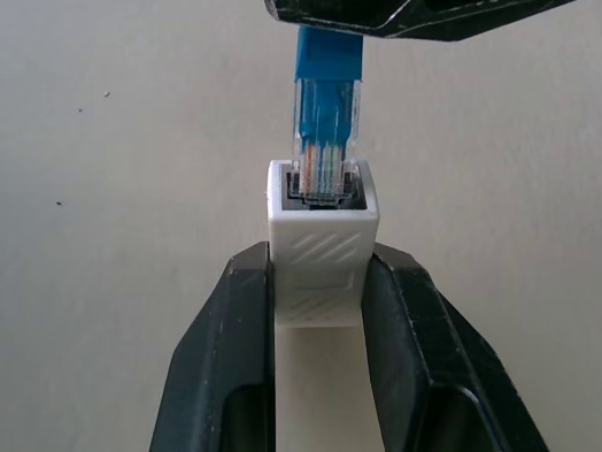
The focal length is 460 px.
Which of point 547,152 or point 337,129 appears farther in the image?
point 547,152

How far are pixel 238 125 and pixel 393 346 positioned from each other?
9.5 centimetres

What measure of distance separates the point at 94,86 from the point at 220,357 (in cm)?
11.5

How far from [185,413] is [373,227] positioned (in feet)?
0.148

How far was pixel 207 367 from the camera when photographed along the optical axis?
6.3 centimetres

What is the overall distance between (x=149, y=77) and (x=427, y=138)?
9.5 cm

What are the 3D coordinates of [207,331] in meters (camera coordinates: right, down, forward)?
(-0.014, 0.016, 0.069)

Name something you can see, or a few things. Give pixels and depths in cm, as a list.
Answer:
- white coupler (322, 261): 8.8 cm

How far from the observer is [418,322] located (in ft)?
0.226

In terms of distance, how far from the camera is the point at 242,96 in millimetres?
152

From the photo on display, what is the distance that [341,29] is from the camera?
7.3 centimetres

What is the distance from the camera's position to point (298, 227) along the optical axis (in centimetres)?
8.4

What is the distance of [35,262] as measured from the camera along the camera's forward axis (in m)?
0.109

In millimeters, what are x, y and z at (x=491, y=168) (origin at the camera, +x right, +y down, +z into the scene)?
(63, -19, 154)

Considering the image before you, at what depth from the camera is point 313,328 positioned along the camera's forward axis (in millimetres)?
107

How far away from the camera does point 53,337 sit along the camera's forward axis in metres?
0.102

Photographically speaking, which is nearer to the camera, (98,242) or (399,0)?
(399,0)
